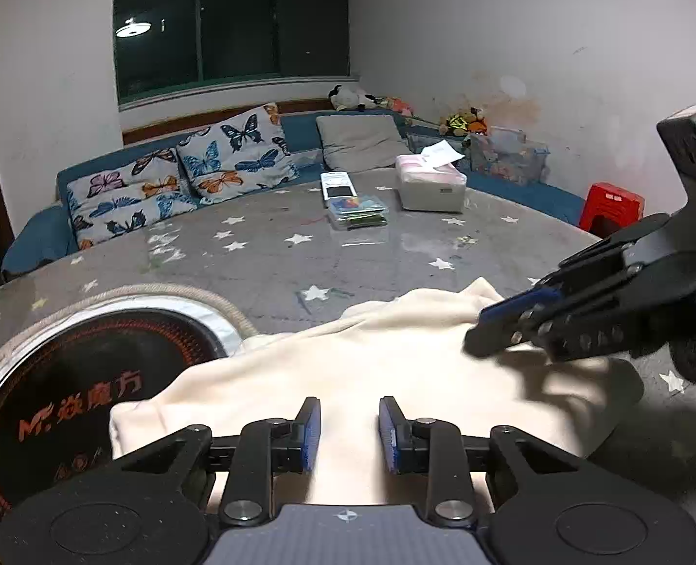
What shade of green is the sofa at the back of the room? It's blue, not green.
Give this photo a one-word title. Robotics
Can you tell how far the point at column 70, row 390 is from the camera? That's 20.1 cm.
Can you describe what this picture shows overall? A pair of dark gripper jaws at the bottom of the view faces a cream cloth lying on a grey table patterned with white stars, and another black gripper reaches in from the right. A round black item with orange-red writing sits on the left. Behind the table are a blue sofa with cushions, some soft toys and a dark window.
